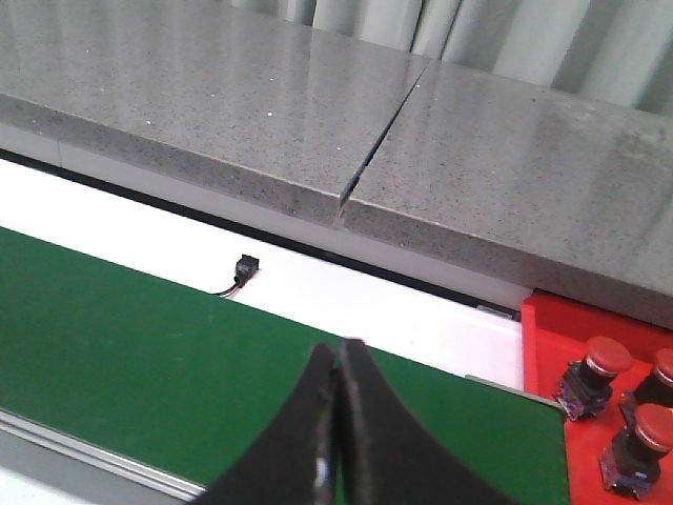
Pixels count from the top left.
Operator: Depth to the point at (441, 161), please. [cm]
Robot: 65.2 centimetres
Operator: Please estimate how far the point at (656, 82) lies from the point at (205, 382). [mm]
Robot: 1028 millimetres
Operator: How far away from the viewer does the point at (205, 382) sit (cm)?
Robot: 35.9 centimetres
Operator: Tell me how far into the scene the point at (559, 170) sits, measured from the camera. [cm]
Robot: 69.1 centimetres
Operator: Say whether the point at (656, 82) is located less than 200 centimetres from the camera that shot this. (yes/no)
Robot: Yes
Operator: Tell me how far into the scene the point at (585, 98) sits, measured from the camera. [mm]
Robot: 1031 millimetres
